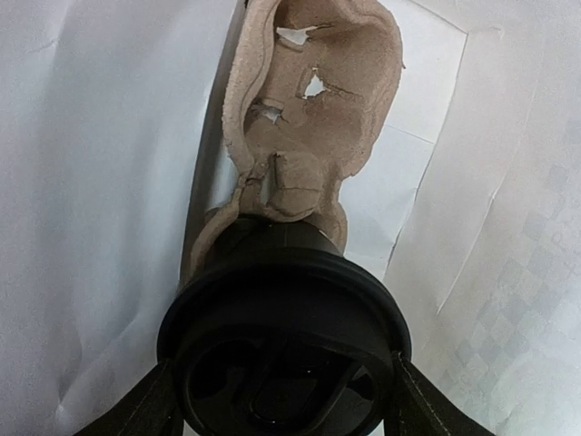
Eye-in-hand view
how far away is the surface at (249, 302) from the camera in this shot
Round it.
Approx. 3 inches

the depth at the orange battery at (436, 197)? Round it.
Not found

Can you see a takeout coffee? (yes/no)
Yes

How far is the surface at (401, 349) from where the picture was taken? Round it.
Approx. 4 inches

